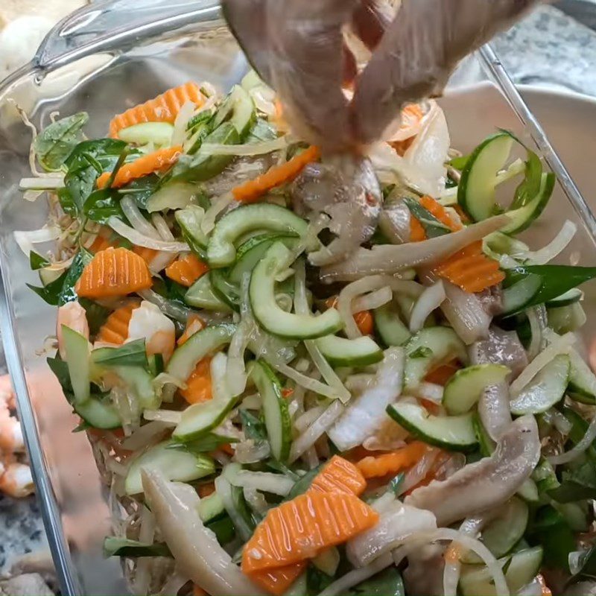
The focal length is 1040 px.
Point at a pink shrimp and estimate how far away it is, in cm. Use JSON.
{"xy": [71, 321], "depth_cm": 40.4}
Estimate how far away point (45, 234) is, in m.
0.453
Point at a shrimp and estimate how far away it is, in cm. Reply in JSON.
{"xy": [153, 329], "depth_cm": 39.8}
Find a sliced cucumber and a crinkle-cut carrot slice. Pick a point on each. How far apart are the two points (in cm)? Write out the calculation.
Sliced cucumber: at (273, 410), depth ~ 37.8 cm
Crinkle-cut carrot slice: at (306, 529), depth ~ 35.4 cm
Difference in the image plane ~ 3.9 cm
Depth difference = 37.8 - 35.4 = 2.4 cm
Total distance = sqrt(difference in the image plane**2 + depth difference**2) = sqrt(3.9**2 + 2.4**2) = 4.6 cm
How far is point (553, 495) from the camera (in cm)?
38.2
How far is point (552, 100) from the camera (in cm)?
49.4
